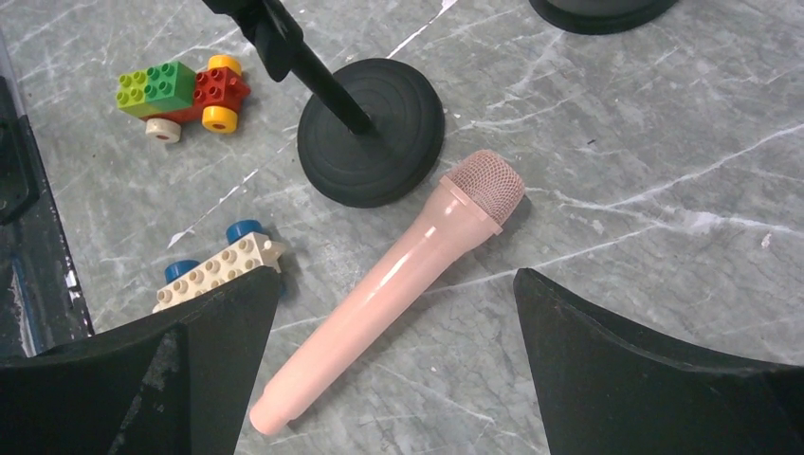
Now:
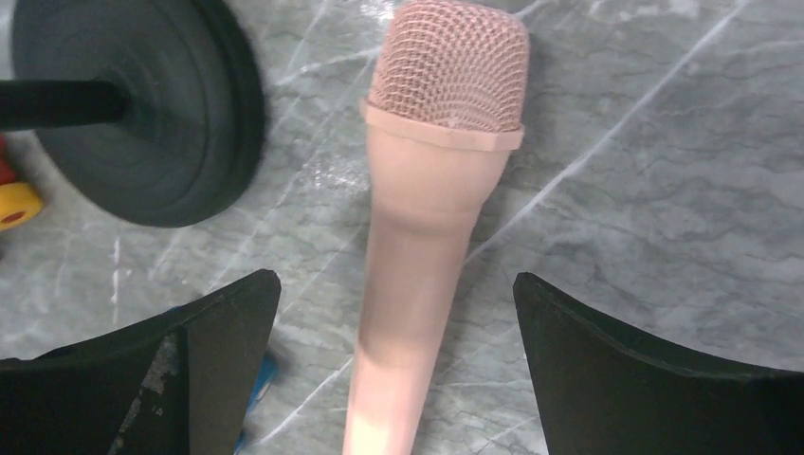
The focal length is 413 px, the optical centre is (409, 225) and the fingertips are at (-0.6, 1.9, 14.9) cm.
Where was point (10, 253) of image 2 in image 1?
[188, 142]
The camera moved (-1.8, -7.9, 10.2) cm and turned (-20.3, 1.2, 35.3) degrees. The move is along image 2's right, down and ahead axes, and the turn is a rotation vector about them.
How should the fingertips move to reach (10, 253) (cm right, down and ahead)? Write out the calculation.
In image 1: (188, 142)
Lens distortion: small
With the camera's turn undone = (188, 142) rotated by (20.3, -1.2, -35.3) degrees = (106, 150)
Shift in y = 150 - 253 = -103 px
Pixels from centre = 150 - 225 = -75 px
Depth = (focal length * move down - pixels from centre * move ahead) / shift = (413 * (-7.9) - (-75) * 10.2) / (-103) = (-3262.7 - (-765)) / (-103) = -2497.7 / (-103) = 24.2 cm
Right of the camera: about -23.7 cm
Down from the camera: about 1.7 cm
From the fingertips = (right, down, depth) - fingertips = (-23.7, 1.7, 24.2) - (-0.6, 1.9, 14.9) = (-23.1, -0.2, 9.3) cm
Between the fingers? no
